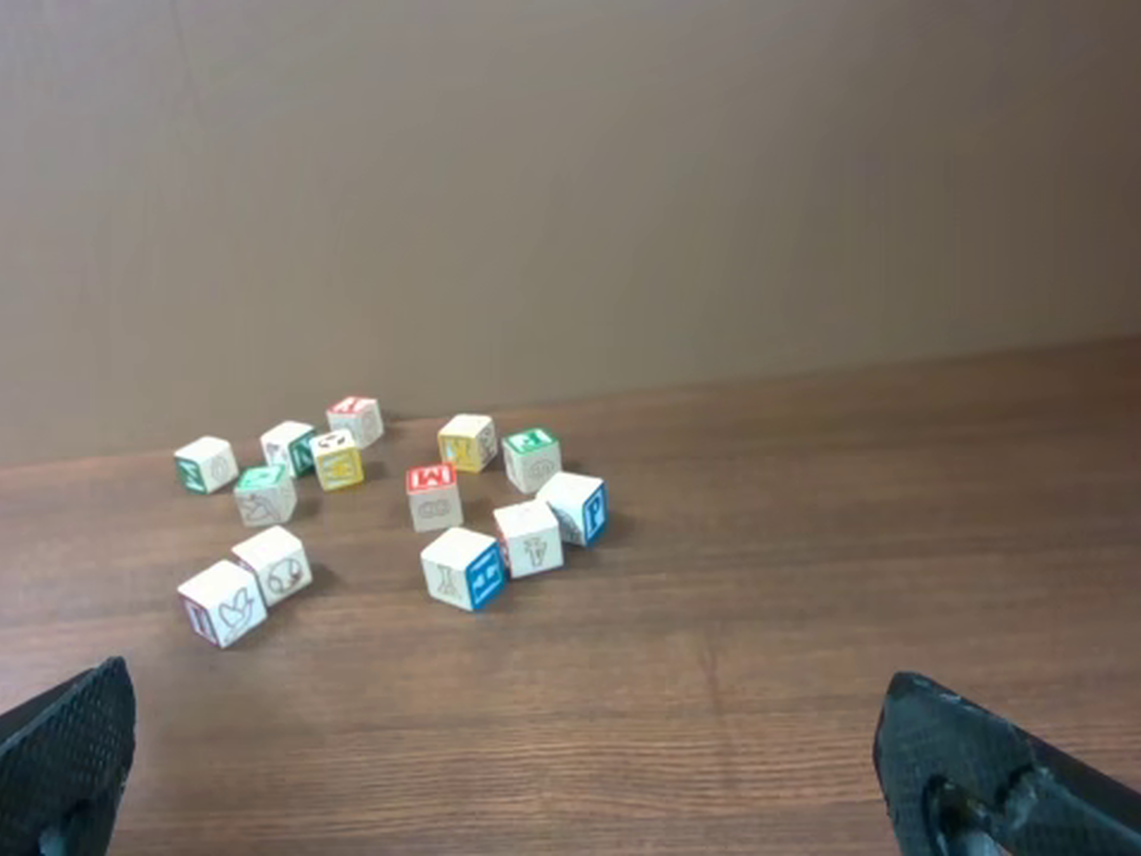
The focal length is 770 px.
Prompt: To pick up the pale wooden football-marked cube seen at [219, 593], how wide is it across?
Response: 1.5 in.

